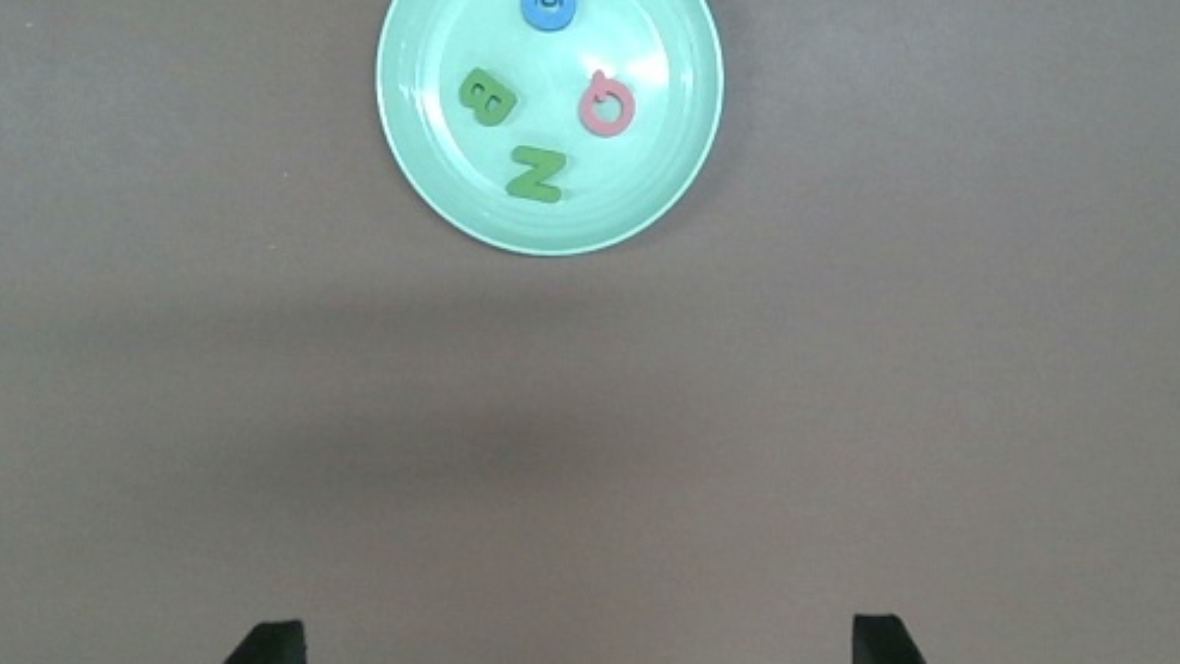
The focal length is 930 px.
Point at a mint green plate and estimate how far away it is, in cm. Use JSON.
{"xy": [548, 139], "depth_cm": 55.0}
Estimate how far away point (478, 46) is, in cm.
54.2
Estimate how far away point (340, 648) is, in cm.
60.5
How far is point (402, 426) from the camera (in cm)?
58.2
